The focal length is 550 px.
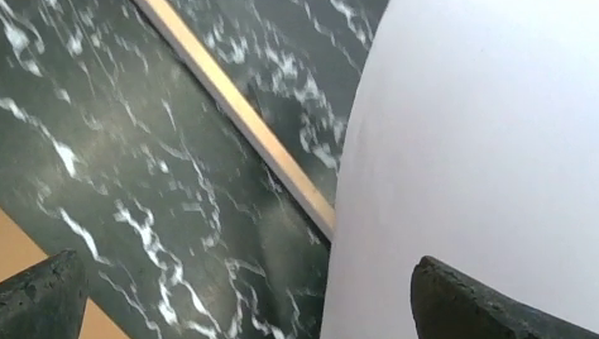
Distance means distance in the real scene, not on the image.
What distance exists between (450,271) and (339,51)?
0.482 meters

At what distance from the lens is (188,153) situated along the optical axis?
503mm

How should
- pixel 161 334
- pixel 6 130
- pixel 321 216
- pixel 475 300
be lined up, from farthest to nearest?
1. pixel 321 216
2. pixel 161 334
3. pixel 6 130
4. pixel 475 300

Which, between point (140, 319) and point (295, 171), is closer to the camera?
point (140, 319)

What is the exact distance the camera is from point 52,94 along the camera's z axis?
45.8 cm

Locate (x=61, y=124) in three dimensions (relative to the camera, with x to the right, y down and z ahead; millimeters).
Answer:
(-205, -39, 457)

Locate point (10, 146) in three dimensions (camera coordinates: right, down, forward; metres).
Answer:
(-0.241, -0.020, 0.438)

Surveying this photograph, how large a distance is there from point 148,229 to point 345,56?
0.904ft

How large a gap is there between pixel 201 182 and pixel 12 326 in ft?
1.341

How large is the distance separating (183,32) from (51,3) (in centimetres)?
11.8

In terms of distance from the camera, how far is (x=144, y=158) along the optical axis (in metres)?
0.484

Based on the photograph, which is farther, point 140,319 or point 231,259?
point 231,259

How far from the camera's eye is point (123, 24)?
0.492 m

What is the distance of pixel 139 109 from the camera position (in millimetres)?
489

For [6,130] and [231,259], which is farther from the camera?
[231,259]

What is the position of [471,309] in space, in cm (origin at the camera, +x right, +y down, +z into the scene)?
(3.4, 2.8, 10.9)

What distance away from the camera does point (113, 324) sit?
0.451 metres

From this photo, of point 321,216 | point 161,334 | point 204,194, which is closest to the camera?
point 161,334

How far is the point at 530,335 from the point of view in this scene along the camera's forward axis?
0.090 meters

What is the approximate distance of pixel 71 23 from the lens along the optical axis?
473 mm

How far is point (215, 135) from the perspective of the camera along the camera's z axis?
516mm

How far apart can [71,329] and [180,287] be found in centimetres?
36.0
